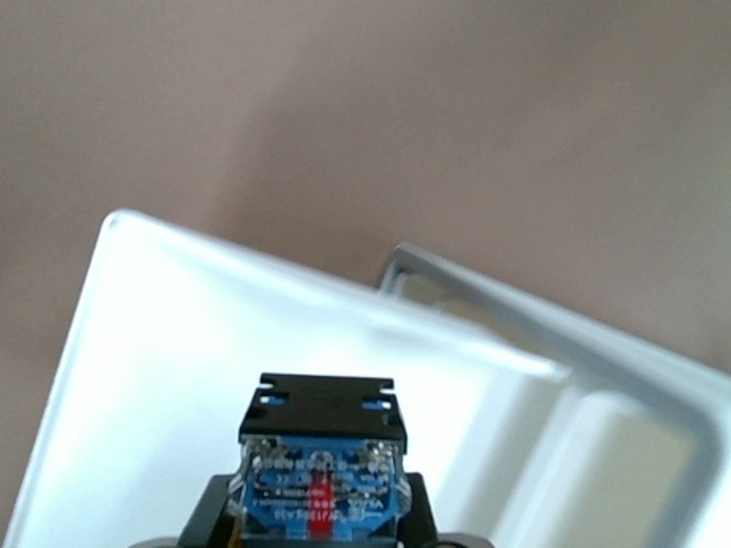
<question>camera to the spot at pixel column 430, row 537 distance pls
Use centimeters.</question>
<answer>12.5</answer>
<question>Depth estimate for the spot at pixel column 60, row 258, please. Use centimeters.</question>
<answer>37.7</answer>
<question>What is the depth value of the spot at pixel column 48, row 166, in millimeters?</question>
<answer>363</answer>
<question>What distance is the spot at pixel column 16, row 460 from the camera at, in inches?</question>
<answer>15.8</answer>
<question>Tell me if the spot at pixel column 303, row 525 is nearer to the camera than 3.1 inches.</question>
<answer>no</answer>
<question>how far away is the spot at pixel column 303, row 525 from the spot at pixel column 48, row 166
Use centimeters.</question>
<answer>32.0</answer>
